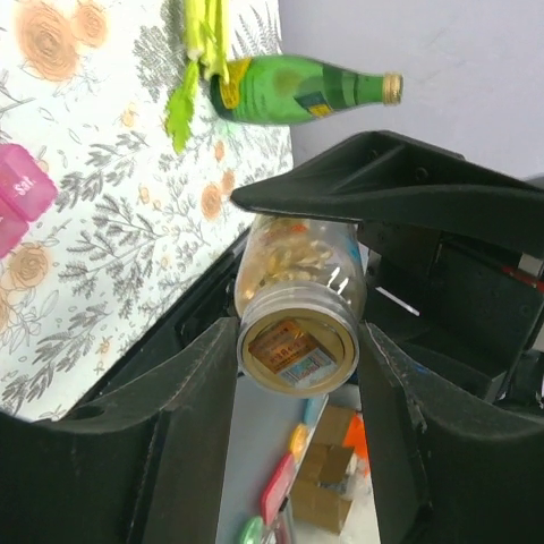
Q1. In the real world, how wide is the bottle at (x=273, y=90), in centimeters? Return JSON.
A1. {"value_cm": 5.7}

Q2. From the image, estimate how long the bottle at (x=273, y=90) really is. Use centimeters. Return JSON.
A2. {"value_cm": 18.9}

